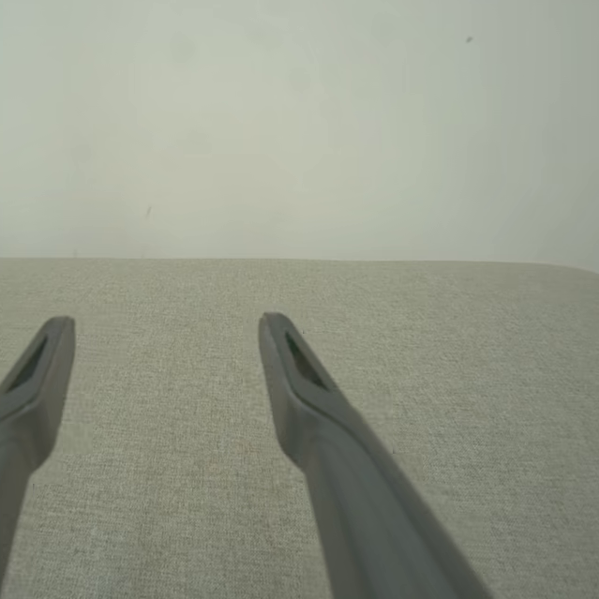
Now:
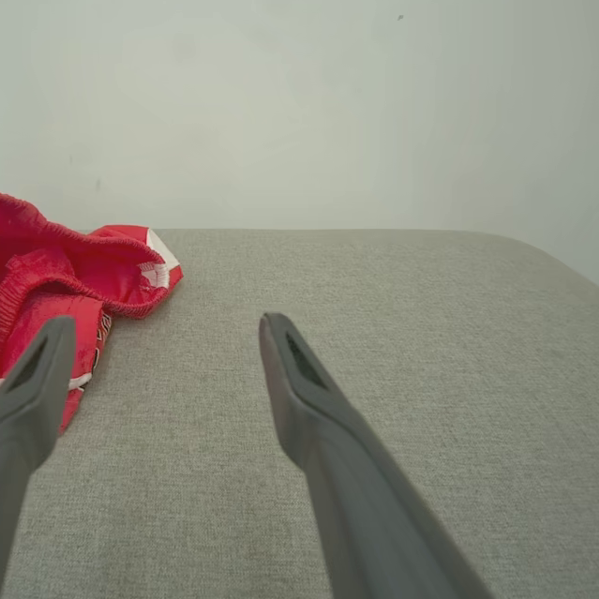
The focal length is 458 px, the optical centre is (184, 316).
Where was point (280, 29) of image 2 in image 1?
[341, 55]
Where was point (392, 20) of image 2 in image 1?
[460, 44]
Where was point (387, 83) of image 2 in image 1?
[453, 109]
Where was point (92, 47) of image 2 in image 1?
[148, 76]
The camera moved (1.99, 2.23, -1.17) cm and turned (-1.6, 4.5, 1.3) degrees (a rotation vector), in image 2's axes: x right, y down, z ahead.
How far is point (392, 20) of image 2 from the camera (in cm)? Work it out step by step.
Match in image 1: (460, 44)
Lens distortion: too large to triangulate
Depth ≈ 54.7 cm
